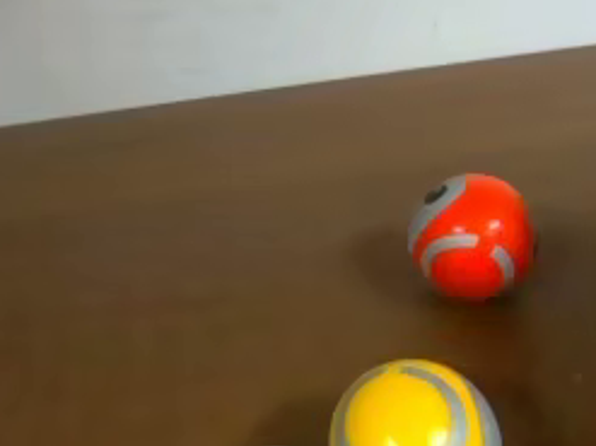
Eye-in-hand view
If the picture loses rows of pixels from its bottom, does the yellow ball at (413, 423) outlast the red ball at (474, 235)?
no

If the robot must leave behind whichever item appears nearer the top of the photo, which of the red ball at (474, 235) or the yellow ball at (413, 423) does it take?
the yellow ball

